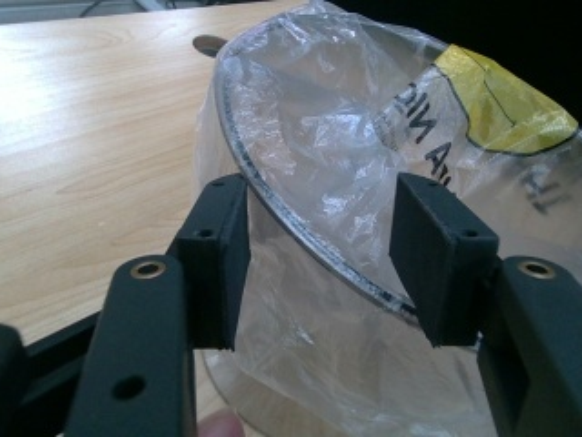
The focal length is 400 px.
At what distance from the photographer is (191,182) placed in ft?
0.991

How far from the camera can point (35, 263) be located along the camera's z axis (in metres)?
0.229

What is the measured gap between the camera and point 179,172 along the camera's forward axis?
12.04 inches

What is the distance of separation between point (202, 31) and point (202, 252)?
17.58 inches

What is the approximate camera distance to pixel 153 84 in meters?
0.368

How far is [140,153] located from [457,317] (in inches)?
11.02

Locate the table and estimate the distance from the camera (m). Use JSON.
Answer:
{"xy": [50, 137], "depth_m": 0.293}

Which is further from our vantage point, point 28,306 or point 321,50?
point 28,306

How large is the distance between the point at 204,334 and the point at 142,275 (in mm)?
20

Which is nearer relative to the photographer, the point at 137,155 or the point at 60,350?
the point at 60,350

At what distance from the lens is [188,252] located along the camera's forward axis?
7.9 centimetres

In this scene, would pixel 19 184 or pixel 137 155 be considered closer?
pixel 19 184

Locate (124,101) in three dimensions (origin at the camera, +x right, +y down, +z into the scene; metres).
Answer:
(-0.143, -0.101, 0.341)

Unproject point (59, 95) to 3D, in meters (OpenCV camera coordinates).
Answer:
(-0.189, -0.100, 0.323)

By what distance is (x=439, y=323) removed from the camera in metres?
0.083

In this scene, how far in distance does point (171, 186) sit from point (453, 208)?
0.242 m

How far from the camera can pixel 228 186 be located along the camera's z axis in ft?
0.336

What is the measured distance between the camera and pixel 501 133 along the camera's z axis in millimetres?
193
